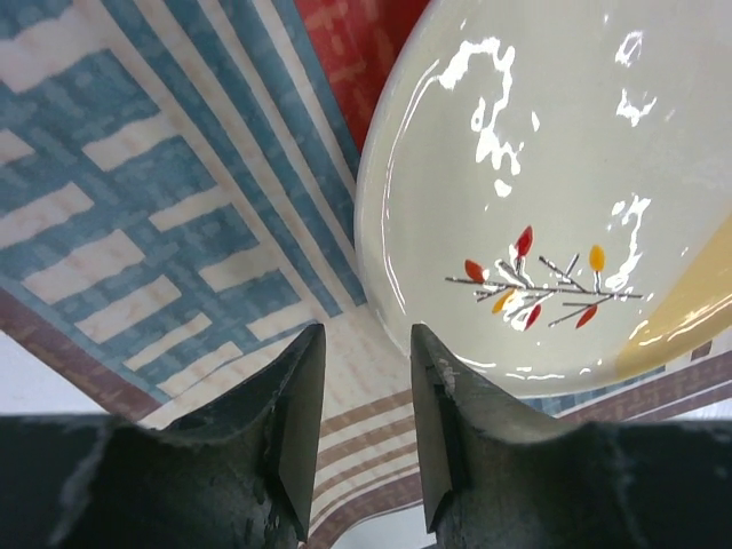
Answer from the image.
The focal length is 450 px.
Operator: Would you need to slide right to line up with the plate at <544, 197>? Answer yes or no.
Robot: yes
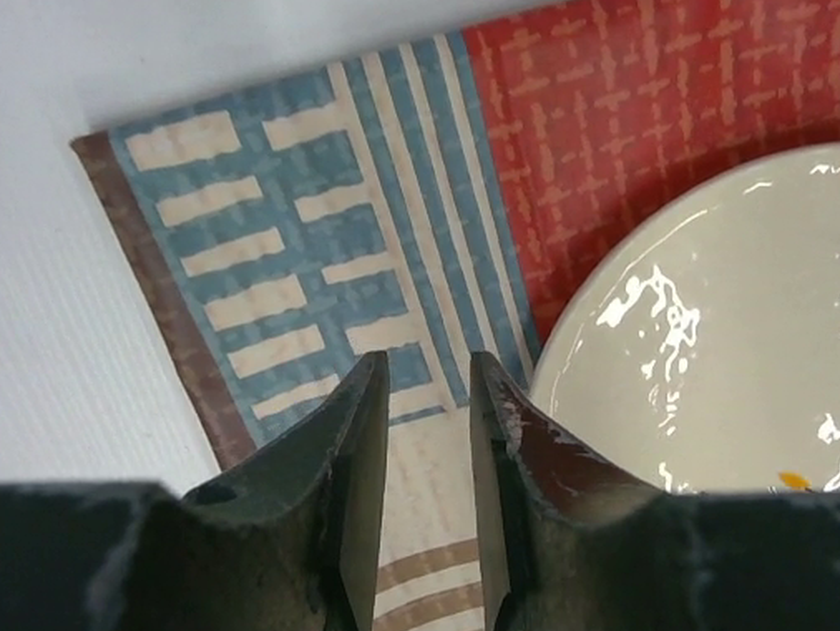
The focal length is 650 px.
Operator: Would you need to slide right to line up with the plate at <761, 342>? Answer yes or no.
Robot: yes
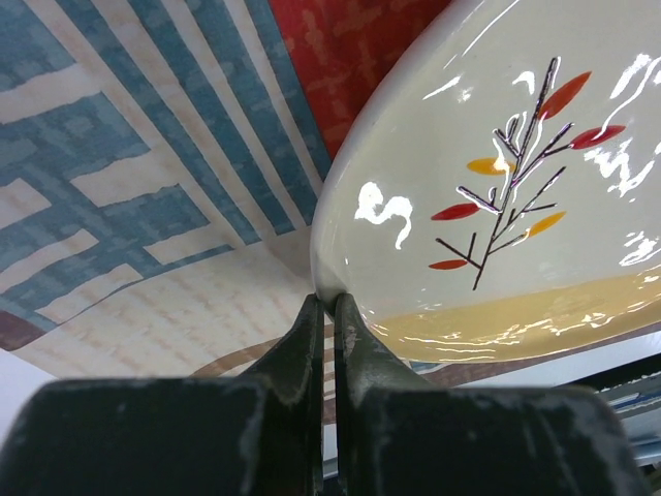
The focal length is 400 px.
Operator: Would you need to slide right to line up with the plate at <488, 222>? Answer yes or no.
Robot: yes
